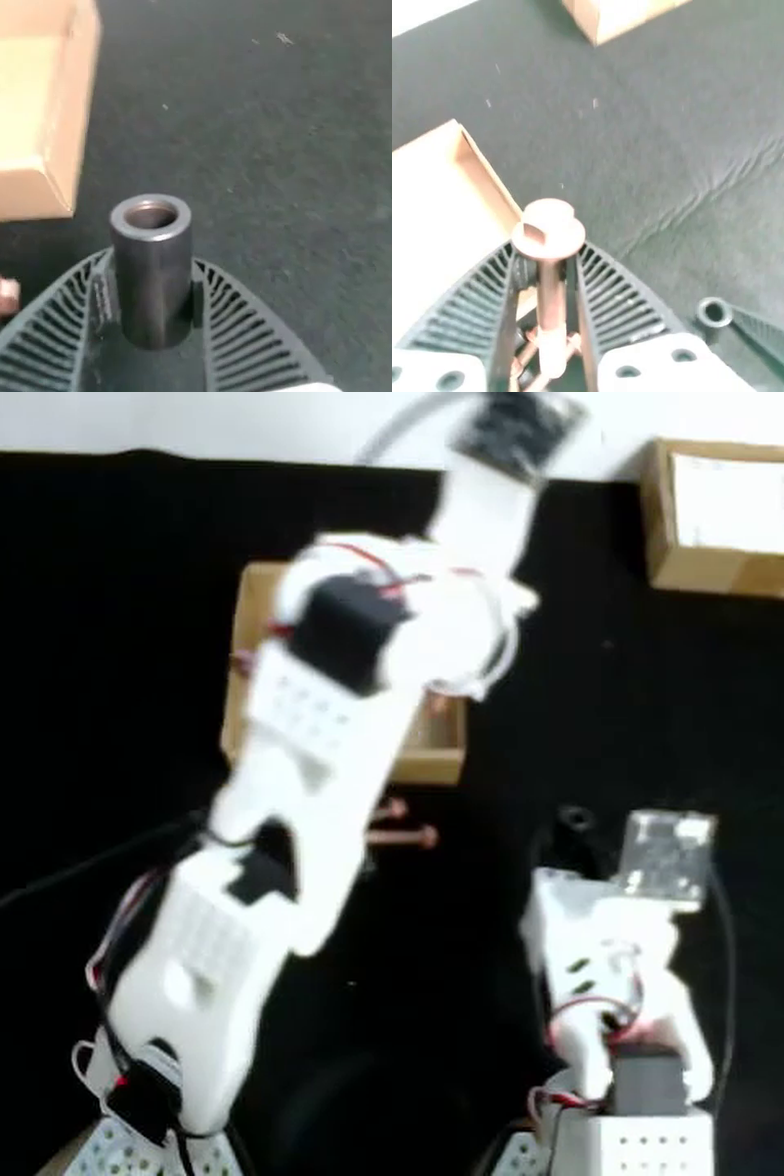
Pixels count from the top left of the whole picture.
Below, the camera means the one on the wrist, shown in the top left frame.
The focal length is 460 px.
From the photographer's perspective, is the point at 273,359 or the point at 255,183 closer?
the point at 273,359

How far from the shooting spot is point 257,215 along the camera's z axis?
0.729ft

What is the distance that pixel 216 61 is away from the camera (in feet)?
0.947

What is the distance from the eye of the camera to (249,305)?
4.37 inches

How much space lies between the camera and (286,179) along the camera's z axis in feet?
0.764

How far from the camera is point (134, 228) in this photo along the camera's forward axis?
0.379 ft

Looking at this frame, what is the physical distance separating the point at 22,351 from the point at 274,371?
0.167 ft

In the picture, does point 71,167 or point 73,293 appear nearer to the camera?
point 73,293

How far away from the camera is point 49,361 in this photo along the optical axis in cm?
9.2

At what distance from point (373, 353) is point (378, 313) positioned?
17 millimetres

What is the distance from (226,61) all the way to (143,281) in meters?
0.203

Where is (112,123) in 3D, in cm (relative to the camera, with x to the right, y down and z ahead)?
(-4.9, -4.2, 26.6)

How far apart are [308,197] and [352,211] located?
0.021 metres

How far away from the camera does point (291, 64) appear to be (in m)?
0.282

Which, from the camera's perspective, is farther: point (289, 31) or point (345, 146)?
point (289, 31)

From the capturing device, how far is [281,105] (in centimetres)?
26.3

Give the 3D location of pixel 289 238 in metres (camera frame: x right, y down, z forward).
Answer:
(0.043, 0.020, 0.214)
